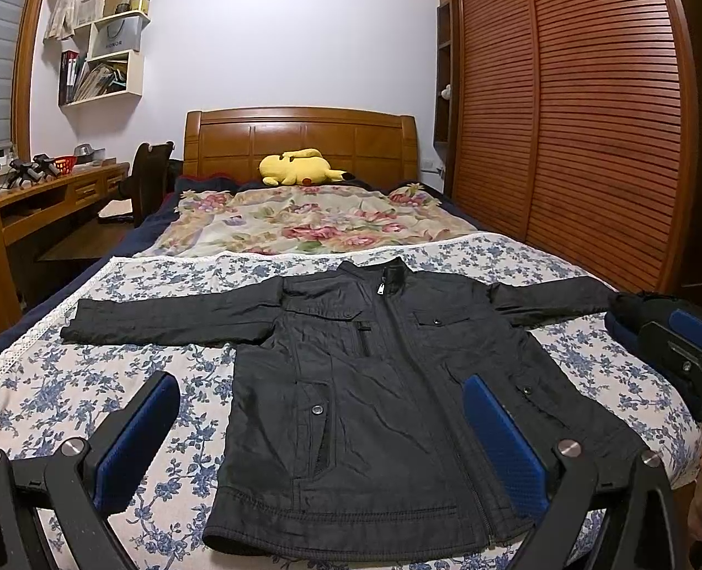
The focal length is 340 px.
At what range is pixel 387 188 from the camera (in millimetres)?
1895

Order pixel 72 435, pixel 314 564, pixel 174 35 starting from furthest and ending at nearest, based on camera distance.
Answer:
1. pixel 174 35
2. pixel 72 435
3. pixel 314 564

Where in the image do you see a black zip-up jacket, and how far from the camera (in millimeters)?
[384, 396], 411 millimeters

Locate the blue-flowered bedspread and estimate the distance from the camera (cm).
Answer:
(53, 396), 32.3 cm

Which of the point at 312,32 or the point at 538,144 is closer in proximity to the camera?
the point at 538,144

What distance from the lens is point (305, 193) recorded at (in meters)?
1.614

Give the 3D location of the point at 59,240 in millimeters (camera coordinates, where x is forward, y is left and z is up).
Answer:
(1142, 1323, 207)

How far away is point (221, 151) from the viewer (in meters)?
1.751

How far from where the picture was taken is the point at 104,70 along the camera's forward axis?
4.249 ft

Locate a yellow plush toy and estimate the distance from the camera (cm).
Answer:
[299,167], 170.6 cm

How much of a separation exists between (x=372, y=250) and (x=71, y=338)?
0.771 m

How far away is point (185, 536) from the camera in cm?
20.2

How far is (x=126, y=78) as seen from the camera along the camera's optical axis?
135.6 centimetres

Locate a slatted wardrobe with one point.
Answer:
(594,104)

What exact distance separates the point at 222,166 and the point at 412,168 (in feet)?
3.722

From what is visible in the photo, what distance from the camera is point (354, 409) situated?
0.389 m

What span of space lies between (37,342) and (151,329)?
24.0cm

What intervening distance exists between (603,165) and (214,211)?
4.843ft

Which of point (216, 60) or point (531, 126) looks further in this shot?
point (216, 60)

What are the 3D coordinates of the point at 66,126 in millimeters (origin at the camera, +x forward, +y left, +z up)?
(1381, 1710, 986)

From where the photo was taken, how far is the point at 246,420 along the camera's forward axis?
1.083ft
